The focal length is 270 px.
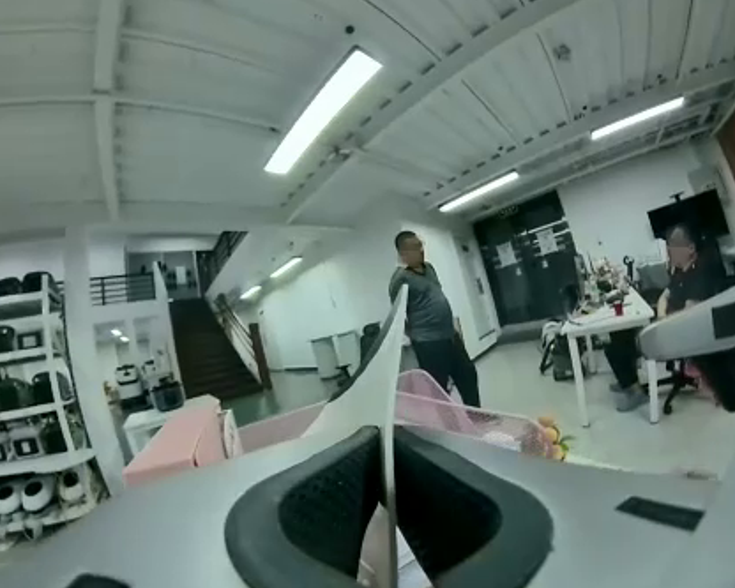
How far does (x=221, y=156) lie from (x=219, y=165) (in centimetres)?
13.0

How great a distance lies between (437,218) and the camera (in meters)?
4.30

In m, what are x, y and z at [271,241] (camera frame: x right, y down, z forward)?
(-1.583, -0.871, 4.219)

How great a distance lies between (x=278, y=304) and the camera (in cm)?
572.1

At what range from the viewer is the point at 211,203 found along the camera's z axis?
2.77m

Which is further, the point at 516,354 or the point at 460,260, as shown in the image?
the point at 460,260

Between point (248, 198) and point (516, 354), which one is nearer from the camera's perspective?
point (248, 198)

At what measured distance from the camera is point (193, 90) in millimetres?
1359

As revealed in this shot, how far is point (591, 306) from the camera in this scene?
5.998 feet

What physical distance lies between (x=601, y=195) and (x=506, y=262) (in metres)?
2.15

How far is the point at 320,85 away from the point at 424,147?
174.9cm

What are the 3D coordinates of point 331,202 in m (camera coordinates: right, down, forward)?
(-0.504, -1.269, 3.557)

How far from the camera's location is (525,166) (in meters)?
3.46

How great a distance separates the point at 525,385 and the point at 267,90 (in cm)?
363.5

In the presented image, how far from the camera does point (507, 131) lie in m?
2.56

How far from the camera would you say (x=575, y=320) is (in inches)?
63.95

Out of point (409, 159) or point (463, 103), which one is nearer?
point (463, 103)
